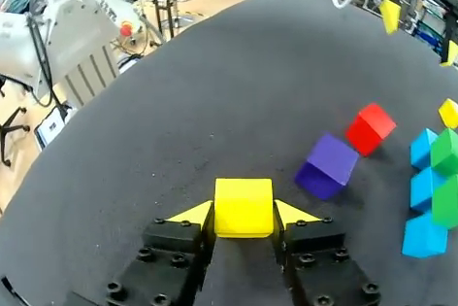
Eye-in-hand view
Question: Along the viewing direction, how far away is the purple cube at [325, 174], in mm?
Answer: Roughly 117 millimetres.

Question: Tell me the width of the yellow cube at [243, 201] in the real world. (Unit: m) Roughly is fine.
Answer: My estimate is 0.03 metres.

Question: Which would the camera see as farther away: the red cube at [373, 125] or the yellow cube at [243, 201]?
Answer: It would be the red cube.

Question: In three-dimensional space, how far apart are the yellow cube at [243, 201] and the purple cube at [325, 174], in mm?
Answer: Looks like 53 millimetres.

